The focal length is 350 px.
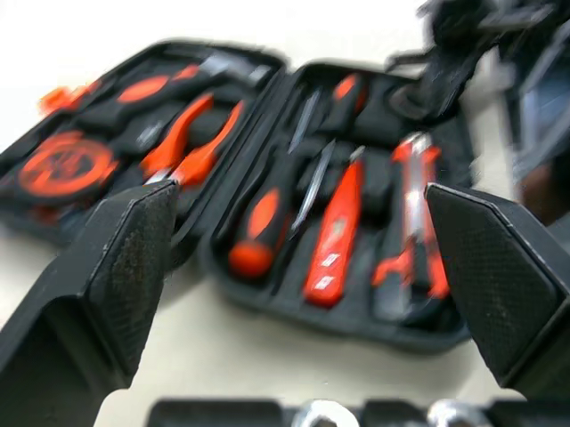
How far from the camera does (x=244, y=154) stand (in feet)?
0.750

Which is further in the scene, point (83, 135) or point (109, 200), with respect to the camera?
point (83, 135)

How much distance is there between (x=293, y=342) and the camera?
18.5 cm

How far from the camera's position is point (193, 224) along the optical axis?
19.8 centimetres

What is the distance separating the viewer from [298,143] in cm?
23.9

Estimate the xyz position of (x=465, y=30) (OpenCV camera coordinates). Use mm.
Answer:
(133, -134, 256)

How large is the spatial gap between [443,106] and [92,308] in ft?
0.917

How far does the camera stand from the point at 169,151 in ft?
0.754

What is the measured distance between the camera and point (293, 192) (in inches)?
8.43

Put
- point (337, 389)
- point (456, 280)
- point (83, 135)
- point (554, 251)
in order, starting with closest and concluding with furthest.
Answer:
point (554, 251) → point (456, 280) → point (337, 389) → point (83, 135)

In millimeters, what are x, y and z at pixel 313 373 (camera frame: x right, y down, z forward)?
(14, 80, 173)

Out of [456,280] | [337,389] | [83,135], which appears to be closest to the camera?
[456,280]

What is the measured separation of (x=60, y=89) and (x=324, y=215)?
0.796ft

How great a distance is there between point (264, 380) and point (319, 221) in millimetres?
93

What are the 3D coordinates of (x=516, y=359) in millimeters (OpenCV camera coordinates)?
(43, 28, 64)

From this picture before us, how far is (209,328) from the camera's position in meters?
0.190

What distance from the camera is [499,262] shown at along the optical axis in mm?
67

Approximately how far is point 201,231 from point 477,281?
5.91 inches

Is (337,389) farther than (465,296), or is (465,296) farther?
(337,389)

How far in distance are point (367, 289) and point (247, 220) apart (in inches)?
2.98

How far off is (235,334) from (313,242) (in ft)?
0.218

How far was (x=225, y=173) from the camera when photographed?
0.725ft

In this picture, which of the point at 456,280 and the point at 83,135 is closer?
the point at 456,280
